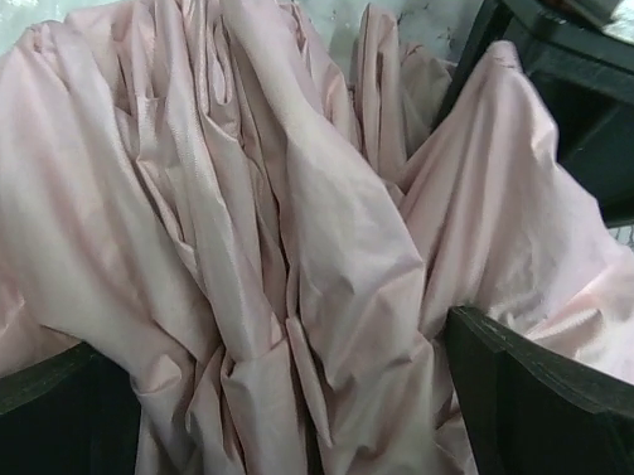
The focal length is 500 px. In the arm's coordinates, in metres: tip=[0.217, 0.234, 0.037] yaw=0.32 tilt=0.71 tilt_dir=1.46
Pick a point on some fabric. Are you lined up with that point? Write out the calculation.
Fabric: pixel (165, 187)
Going straight down, the gripper lands at: (304, 321)
Offset right in the image ≈ -0.037 m
Offset up in the image ≈ 0.043 m
Image right, in the arm's axes = (cos(yaw), sin(yaw)) = (cos(0.32), sin(0.32)) = (0.949, 0.315)
Image up, in the arm's axes = (-sin(yaw), cos(yaw)) = (-0.315, 0.949)
Move = offset right * image right + offset up * image up = -0.037 * (0.949, 0.315) + 0.043 * (-0.315, 0.949) = (-0.049, 0.029) m
Goal = tip + move = (0.217, 0.234) + (-0.049, 0.029) = (0.168, 0.263) m
Distance to move = sqrt((-0.049)^2 + 0.029^2) = 0.057 m
Lined up (within 0.02 m)? 0.057 >= 0.02, so no
